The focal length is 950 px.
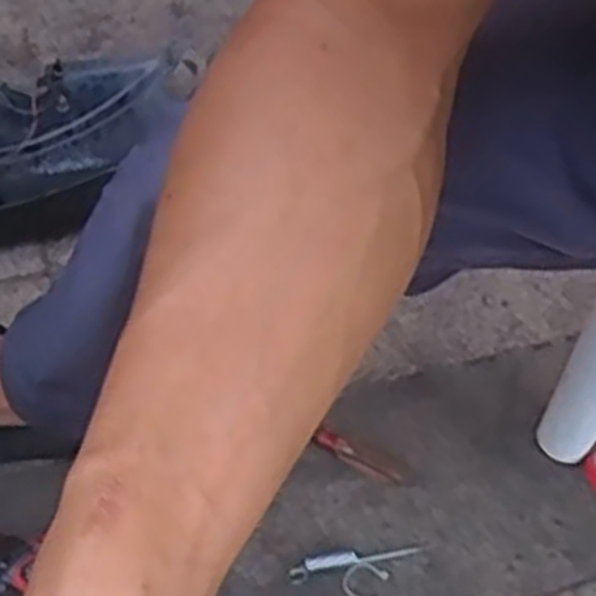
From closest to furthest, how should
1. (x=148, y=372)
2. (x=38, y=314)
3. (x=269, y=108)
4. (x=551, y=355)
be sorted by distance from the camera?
1. (x=148, y=372)
2. (x=269, y=108)
3. (x=38, y=314)
4. (x=551, y=355)

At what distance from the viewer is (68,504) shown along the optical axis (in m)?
0.25

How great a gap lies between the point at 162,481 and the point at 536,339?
2.270ft

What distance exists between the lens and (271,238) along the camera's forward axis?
0.28m

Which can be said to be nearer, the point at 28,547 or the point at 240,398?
the point at 240,398

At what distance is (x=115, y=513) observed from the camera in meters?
0.25

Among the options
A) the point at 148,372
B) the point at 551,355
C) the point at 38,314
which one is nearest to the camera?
the point at 148,372

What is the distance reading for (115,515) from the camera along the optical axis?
24.7 centimetres

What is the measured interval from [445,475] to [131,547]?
22.82 inches

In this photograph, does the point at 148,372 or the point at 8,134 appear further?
the point at 8,134

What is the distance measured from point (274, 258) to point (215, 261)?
17 mm

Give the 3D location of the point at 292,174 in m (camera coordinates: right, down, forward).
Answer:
(-0.002, -0.037, 0.283)

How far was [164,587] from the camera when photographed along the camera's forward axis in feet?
0.81

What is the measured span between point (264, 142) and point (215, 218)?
0.092ft

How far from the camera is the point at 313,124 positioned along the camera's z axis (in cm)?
28.8

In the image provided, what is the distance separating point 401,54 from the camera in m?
0.30

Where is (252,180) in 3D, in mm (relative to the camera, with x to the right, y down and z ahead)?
(-14, -36, 285)

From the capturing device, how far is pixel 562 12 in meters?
0.41

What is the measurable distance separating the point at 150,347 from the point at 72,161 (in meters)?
0.71

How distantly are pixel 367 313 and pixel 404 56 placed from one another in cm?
8.4

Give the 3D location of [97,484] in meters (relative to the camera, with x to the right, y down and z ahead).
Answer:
(-0.053, 0.048, 0.250)

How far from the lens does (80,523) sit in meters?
0.24

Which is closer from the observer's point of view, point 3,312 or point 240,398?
point 240,398
